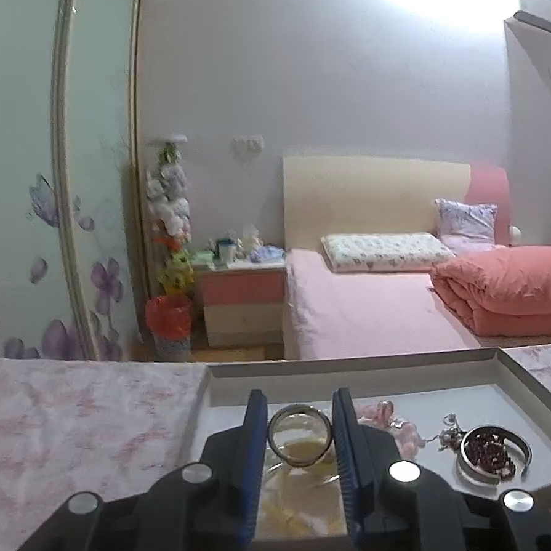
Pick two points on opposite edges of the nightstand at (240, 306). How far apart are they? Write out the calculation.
Real size ≈ 46.3 cm
Opposite edges: (240, 261), (241, 345)
Size in the image = √((241 - 240)² + (345 - 261)²) = 84 px
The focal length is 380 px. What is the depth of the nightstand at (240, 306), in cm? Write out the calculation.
Distance from the camera = focal length · real size / size in the image = 380 · 46.3 / 84 = 209.5 cm
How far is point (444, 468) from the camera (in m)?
0.268
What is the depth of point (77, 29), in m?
1.071
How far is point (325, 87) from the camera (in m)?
1.953
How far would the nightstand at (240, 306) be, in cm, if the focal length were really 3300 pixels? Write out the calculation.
Distance from the camera = focal length · real size / size in the image = 3300 · 46.3 / 84 = 1818.9 cm
